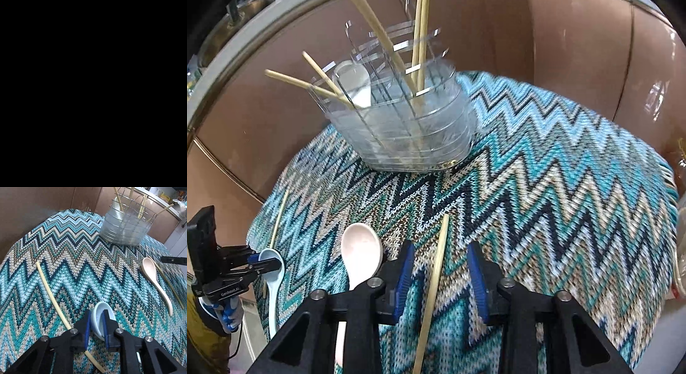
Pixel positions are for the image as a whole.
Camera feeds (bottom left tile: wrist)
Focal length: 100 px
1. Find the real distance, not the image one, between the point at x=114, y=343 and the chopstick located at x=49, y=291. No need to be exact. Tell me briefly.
Somewhere around 0.11 metres.
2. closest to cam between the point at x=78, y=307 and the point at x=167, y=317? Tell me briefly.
Looks like the point at x=78, y=307.
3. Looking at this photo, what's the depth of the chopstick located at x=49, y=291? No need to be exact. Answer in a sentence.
The camera is 0.13 metres from the chopstick located at x=49, y=291.
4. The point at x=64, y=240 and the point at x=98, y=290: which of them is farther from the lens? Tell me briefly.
Probably the point at x=64, y=240.
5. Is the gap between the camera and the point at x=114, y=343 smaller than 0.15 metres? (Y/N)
Y.
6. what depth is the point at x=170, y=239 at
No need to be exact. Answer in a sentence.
Its depth is about 0.78 metres.
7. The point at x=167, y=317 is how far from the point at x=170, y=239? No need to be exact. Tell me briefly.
Straight line: 1.11 metres.
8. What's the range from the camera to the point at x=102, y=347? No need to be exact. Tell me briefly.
Somewhere near 0.10 metres.
